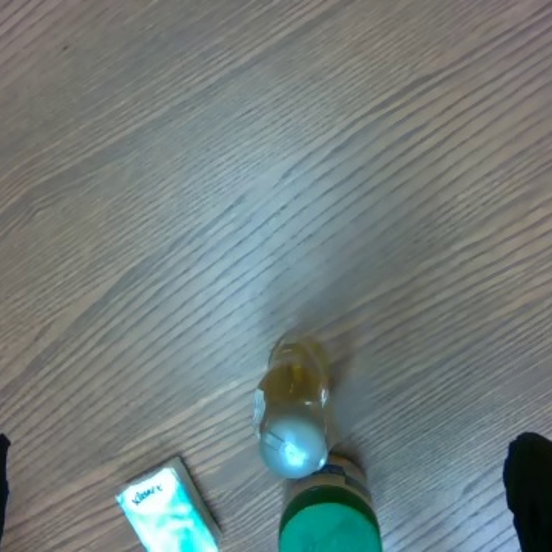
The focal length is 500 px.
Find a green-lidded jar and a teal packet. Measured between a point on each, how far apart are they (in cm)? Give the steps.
Green-lidded jar: pixel (328, 523), depth ≈ 30.8 cm
Teal packet: pixel (161, 503), depth ≈ 37.7 cm
Gap across the image ≈ 12.0 cm
Depth gap = 37.7 - 30.8 = 6.9 cm
Distance = √(gap across the image² + depth gap²) = √(12.0² + 6.9²) = 13.8 cm
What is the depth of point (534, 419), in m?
0.378
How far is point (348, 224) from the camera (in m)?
0.387
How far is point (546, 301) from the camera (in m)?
0.376
